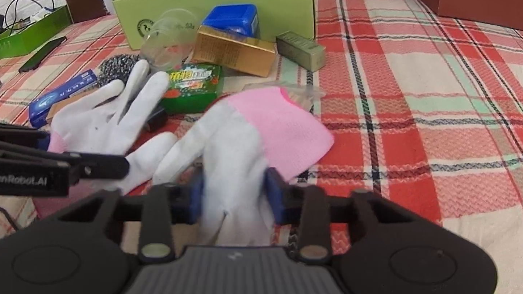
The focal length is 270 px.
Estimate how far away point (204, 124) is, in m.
0.15
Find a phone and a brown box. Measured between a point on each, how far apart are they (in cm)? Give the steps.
Phone: pixel (35, 60), depth ≈ 48.7 cm
Brown box: pixel (242, 53), depth ≈ 26.7 cm
Difference in the image plane ≈ 46.6 cm
Depth difference = 48.7 − 26.7 = 22.0 cm
Straight-line distance = √(difference in the image plane² + depth difference²) = √(46.6² + 22.0²) = 51.5 cm
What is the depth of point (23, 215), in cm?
17.3
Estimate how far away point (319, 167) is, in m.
0.18
